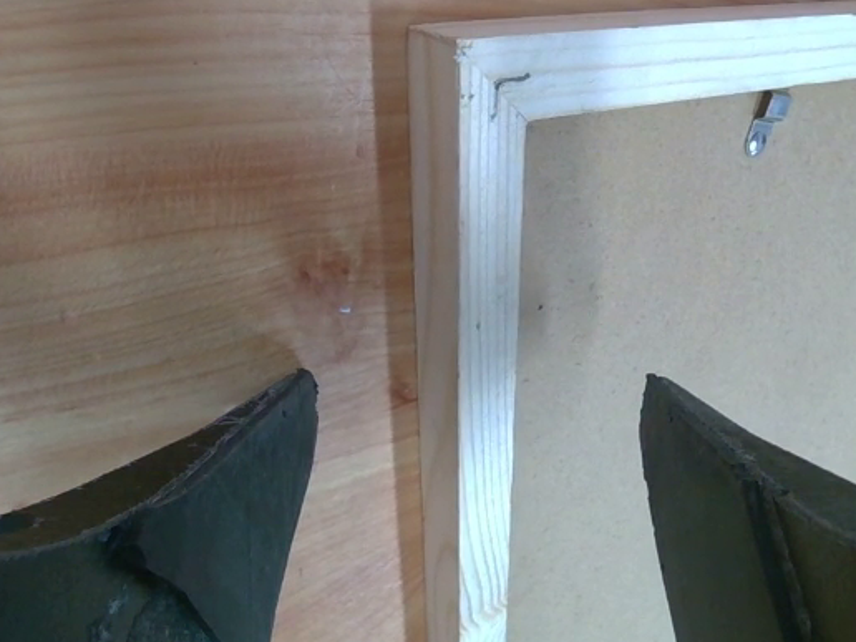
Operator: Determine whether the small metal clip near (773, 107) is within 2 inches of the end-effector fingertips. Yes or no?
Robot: No.
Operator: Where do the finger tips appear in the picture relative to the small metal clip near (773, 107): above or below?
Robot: Below.
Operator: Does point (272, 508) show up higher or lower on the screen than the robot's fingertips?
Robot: Lower.
